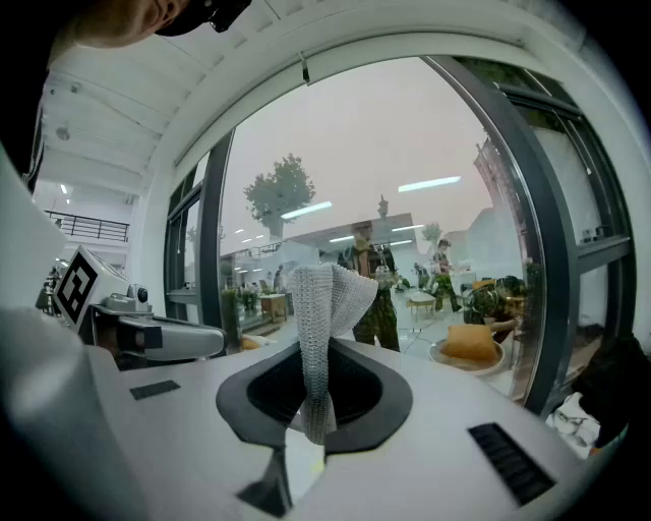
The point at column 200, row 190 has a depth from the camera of 859 mm.
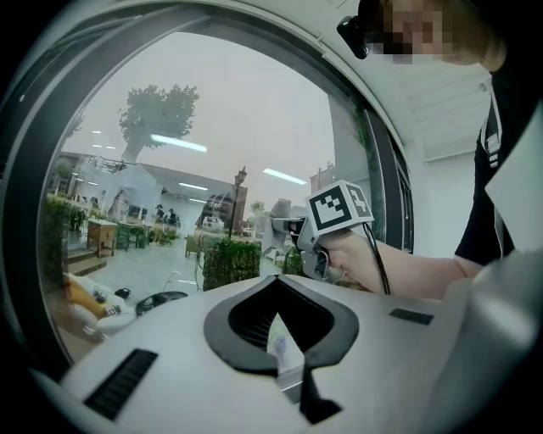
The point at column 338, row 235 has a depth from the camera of 191 mm.
